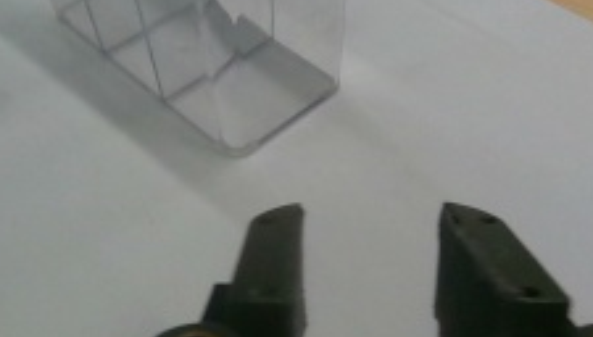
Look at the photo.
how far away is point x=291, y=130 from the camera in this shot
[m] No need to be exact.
0.22 metres.

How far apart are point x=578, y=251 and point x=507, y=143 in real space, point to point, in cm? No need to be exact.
5 centimetres.

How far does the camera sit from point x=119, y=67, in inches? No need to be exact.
10 inches.

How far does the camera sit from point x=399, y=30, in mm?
262 millimetres.

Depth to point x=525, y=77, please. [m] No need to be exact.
0.24 metres.

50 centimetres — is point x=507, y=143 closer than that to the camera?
Yes.

